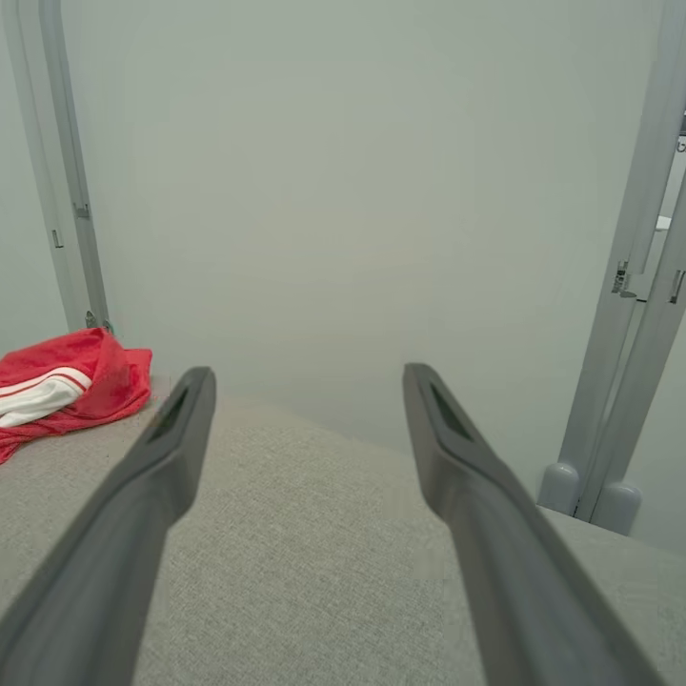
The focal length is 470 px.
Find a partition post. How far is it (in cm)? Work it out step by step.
Location: (63, 190)
Edges: (35, 168), (82, 160)
Apparent size = sqrt((82 - 35)**2 + (168 - 160)**2) = 48 px
Actual size ~ 9.5 cm
Distance from the camera = focal length * actual size / apparent size = 470 * 9.5 / 48 = 93.0 cm
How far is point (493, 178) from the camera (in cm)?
54.5
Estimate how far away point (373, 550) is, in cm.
30.3
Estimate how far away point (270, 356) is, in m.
0.842
